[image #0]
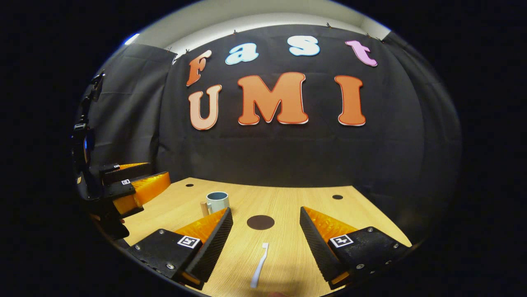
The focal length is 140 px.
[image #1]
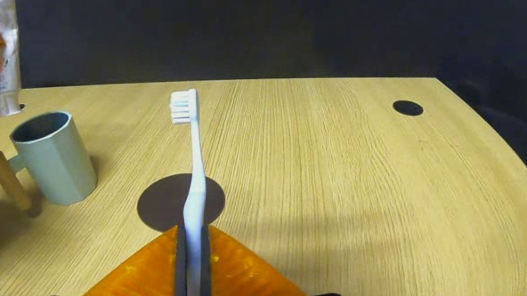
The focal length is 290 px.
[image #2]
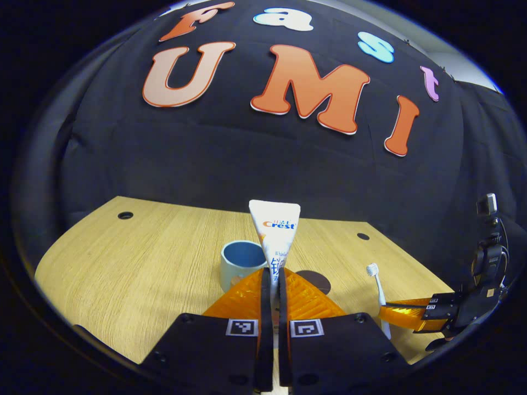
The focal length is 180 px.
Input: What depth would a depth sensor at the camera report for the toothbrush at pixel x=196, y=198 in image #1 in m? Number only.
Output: 0.149
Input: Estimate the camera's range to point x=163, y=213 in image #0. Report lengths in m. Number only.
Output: 0.314
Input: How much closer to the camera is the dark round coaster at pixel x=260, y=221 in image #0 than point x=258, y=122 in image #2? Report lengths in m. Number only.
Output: 0.178
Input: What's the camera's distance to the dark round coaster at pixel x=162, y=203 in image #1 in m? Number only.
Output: 0.282
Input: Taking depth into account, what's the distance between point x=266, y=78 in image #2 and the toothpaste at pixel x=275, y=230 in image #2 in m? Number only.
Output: 0.577
